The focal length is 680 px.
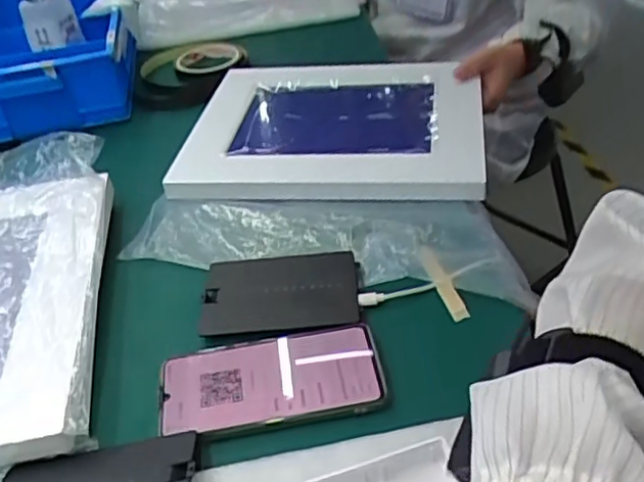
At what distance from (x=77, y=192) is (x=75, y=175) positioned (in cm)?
3.5

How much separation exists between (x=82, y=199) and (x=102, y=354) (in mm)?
171

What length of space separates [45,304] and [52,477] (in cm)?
14.6

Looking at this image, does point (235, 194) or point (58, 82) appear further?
point (58, 82)

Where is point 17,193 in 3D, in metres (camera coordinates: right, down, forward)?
(-0.271, -0.042, 0.602)

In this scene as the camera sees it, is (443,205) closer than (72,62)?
Yes

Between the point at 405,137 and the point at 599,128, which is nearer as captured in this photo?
the point at 405,137

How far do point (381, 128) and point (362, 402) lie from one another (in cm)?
33.5

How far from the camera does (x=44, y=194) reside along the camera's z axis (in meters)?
0.601

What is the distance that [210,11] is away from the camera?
3.032 feet

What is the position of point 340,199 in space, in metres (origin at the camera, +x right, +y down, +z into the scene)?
(0.017, -0.037, 0.604)

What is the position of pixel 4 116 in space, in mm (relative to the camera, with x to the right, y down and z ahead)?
(-345, -135, 736)

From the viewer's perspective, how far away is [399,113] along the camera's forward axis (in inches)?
27.22

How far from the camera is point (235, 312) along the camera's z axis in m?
0.515

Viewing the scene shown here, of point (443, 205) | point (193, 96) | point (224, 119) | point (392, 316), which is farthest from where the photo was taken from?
point (193, 96)

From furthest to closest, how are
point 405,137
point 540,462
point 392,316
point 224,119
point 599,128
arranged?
point 599,128, point 224,119, point 405,137, point 392,316, point 540,462

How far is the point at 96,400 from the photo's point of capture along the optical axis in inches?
17.60

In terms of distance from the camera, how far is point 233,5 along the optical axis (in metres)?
0.980

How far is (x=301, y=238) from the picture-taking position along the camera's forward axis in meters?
0.576

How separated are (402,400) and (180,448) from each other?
0.465 ft

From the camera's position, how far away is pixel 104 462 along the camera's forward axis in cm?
40.6

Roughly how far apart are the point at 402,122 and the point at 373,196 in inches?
4.82

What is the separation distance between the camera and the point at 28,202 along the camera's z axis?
1.951 ft
